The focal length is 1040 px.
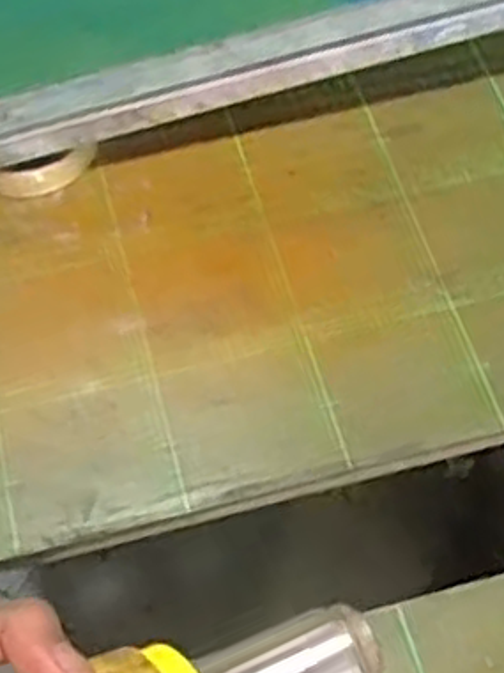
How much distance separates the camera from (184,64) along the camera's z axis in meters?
0.746

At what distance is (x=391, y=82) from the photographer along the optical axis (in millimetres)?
793

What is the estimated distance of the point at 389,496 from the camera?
1017 mm

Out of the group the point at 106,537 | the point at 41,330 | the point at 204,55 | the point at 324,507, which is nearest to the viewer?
the point at 106,537

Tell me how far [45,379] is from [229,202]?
17.6 cm

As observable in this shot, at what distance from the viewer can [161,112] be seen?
75.4 cm

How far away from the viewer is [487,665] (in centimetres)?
56.0

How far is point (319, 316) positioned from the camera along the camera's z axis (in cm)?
68.5

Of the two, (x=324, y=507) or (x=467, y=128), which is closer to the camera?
(x=467, y=128)

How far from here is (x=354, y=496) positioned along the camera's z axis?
3.308 feet

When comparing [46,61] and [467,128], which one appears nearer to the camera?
[467,128]

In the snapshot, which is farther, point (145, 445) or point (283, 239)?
point (283, 239)

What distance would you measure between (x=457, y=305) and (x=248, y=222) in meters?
0.153

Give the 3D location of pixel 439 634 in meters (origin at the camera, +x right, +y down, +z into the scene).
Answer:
(0.105, 0.168, 0.569)

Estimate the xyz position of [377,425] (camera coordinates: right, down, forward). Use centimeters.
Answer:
(7.9, 5.6, 64.4)

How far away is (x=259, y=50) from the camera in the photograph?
75.3 cm

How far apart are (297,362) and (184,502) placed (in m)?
0.118

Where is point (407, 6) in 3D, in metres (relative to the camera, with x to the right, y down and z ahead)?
(0.113, -0.237, 0.763)

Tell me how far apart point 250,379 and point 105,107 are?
0.227 metres

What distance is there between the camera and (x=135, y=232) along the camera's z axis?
0.711 meters

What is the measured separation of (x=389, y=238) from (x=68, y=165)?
0.236 metres

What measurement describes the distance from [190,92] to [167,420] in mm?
245

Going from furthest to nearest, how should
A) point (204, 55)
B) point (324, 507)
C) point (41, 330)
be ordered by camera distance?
point (324, 507) → point (204, 55) → point (41, 330)
